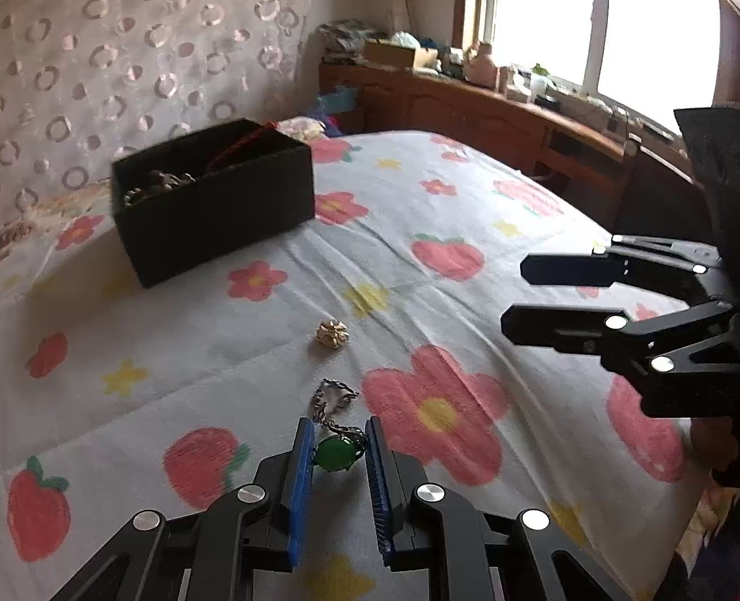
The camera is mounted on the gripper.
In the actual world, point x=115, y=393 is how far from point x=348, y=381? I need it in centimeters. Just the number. 11.4
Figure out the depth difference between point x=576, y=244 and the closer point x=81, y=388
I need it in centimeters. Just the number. 13.7
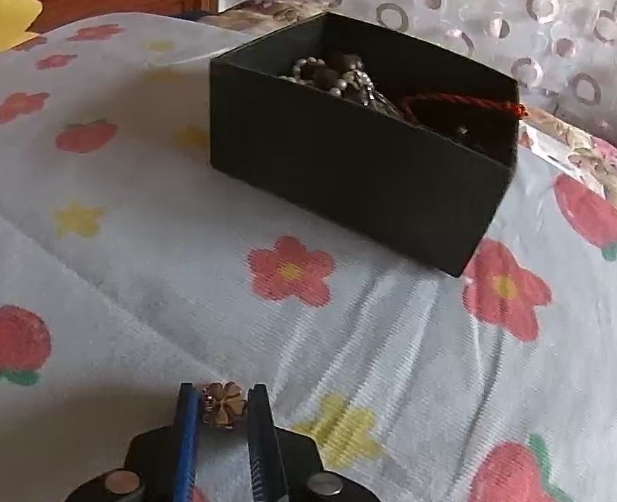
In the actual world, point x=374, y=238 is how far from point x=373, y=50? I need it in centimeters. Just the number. 13.5
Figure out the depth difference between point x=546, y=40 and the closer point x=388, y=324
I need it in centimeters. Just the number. 136.9
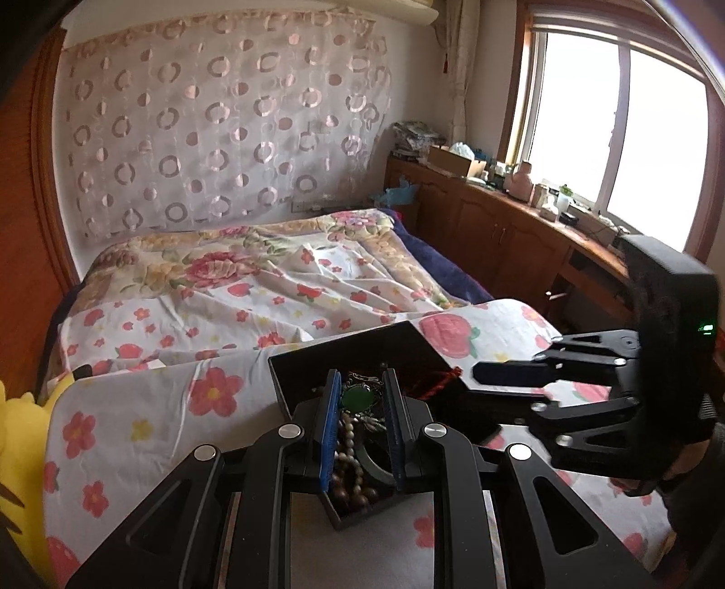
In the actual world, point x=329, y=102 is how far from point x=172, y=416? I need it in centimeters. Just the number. 196.6
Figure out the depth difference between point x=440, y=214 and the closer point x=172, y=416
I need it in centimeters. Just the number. 148.0
